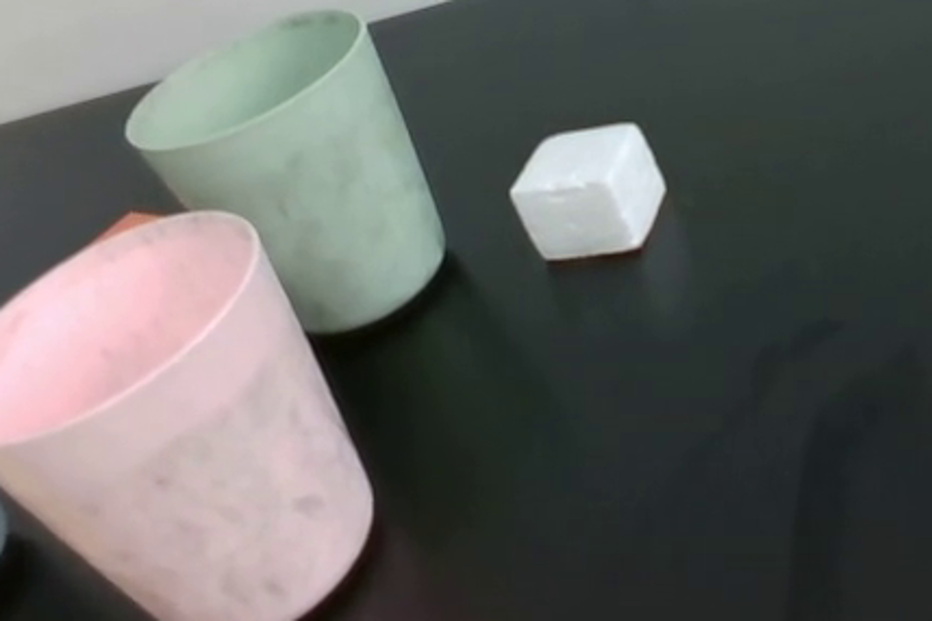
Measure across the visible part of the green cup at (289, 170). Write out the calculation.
Physical span ≈ 10.6 cm
Opposite edges: (228, 45), (364, 324)
Apparent span = √((364 - 228)² + (324 - 45)²) = 310 px
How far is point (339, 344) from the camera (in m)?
0.409
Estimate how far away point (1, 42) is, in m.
0.736
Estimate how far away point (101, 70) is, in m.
0.735
